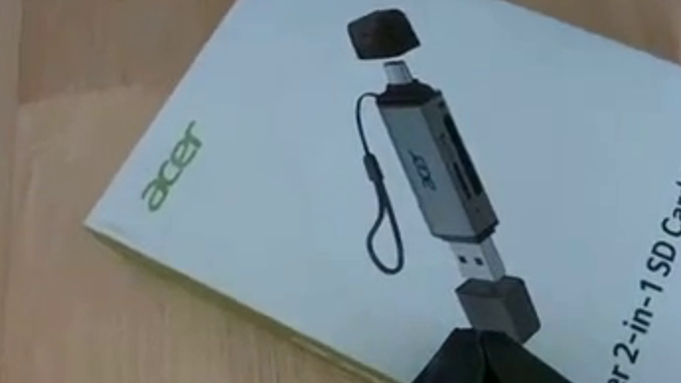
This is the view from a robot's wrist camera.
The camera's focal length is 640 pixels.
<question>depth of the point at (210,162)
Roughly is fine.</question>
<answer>The depth at the point at (210,162) is 0.11 m.</answer>
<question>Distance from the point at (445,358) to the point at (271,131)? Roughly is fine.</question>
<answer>Taking depth into account, the point at (271,131) and the point at (445,358) are 0.05 m apart.</answer>
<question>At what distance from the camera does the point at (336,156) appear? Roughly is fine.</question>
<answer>The camera is separated from the point at (336,156) by 0.11 m.</answer>
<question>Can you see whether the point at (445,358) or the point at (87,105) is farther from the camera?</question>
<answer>Comparing how far the point at (445,358) and the point at (87,105) are from the camera, the farther is the point at (87,105).</answer>
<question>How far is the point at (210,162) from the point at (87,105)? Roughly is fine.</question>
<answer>The point at (87,105) lies at a distance from the point at (210,162) of about 0.04 m.</answer>
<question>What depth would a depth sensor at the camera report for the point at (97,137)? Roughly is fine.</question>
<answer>The point at (97,137) lies at roughly 0.13 m from the camera.</answer>
